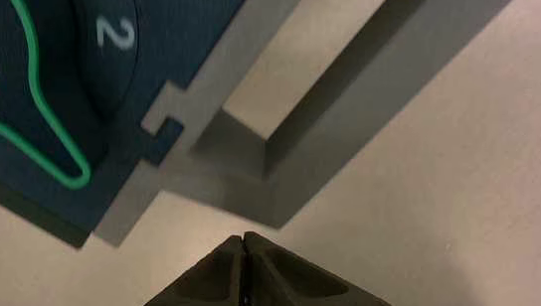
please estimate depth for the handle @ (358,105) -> 11.1 centimetres
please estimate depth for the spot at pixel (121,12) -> 10.1 centimetres
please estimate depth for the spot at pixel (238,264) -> 10.8 centimetres
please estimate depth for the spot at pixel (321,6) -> 18.1 centimetres
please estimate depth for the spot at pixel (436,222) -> 22.9 centimetres
